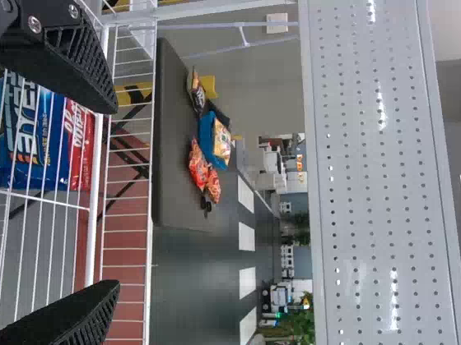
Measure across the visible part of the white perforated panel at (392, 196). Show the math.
True span ~ 19.0 cm
Edges: (309, 201), (452, 193)
Apparent span = sqrt((452 - 309)**2 + (201 - 193)**2) = 143 px
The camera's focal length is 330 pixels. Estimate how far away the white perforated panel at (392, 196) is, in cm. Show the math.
Depth = focal length * true span / apparent span = 330 * 19.0 / 143 = 43.8 cm
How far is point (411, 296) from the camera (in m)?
0.416
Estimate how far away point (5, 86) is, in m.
0.442
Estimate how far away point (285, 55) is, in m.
1.734
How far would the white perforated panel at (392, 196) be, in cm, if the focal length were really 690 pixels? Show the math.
Depth = focal length * true span / apparent span = 690 * 19.0 / 143 = 91.7 cm
